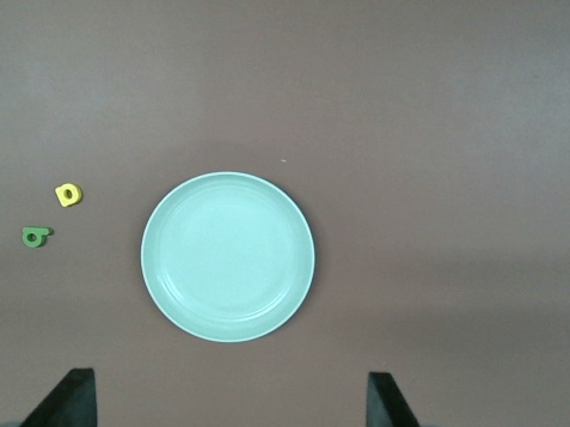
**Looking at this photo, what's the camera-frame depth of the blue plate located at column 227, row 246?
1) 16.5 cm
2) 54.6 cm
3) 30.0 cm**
2) 54.6 cm

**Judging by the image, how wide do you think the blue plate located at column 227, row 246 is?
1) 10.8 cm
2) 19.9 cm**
2) 19.9 cm

